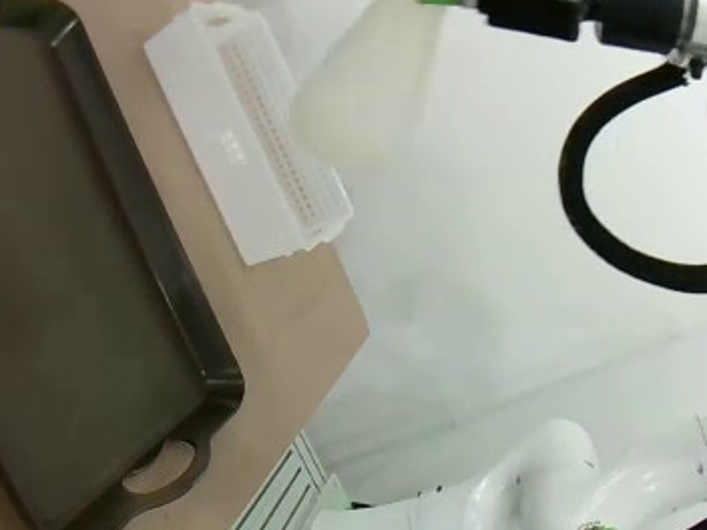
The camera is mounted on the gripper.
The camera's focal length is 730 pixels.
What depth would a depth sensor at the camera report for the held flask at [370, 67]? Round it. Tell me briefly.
The held flask at [370, 67] has a depth from the camera of 0.5 metres.
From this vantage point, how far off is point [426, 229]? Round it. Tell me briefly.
The z-distance from the camera to point [426, 229] is 1.8 metres.
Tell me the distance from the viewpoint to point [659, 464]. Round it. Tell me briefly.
Point [659, 464] is at a depth of 0.8 metres.
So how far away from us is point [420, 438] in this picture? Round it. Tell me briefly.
From where the picture was taken, point [420, 438] is about 2.0 metres away.
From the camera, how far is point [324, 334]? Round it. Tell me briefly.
Seen from the camera, point [324, 334] lies at a depth of 0.9 metres.
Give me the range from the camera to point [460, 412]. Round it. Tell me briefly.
Point [460, 412] sits 1.9 metres from the camera.
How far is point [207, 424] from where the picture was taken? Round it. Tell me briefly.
The camera is separated from point [207, 424] by 0.6 metres.
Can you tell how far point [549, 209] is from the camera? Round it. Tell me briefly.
From the lens, point [549, 209] is about 1.7 metres away.
